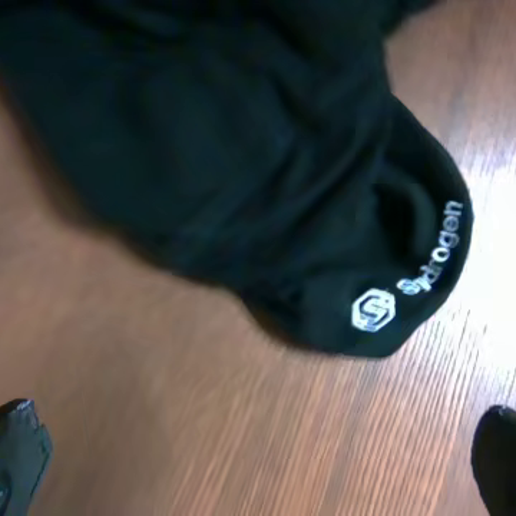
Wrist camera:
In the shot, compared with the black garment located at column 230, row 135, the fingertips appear lower.
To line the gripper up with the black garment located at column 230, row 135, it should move 1.4 cm left and 3.4 cm up.
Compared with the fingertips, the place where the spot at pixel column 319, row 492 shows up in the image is lower.
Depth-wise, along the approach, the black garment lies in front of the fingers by 14.1 cm.
